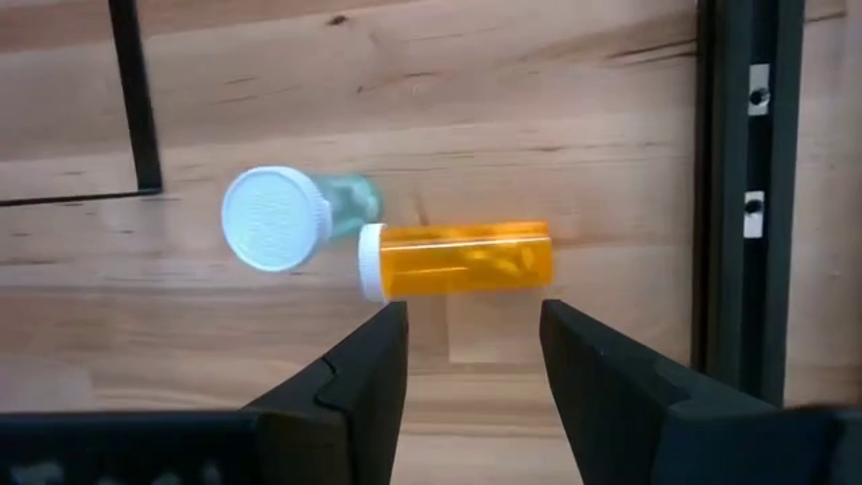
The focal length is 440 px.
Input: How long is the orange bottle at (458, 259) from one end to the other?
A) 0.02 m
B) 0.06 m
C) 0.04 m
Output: B
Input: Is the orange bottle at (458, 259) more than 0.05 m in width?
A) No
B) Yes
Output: A
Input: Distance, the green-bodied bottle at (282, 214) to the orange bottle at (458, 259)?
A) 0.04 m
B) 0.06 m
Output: B
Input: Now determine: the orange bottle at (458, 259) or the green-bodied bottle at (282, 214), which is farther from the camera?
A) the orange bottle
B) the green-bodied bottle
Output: A
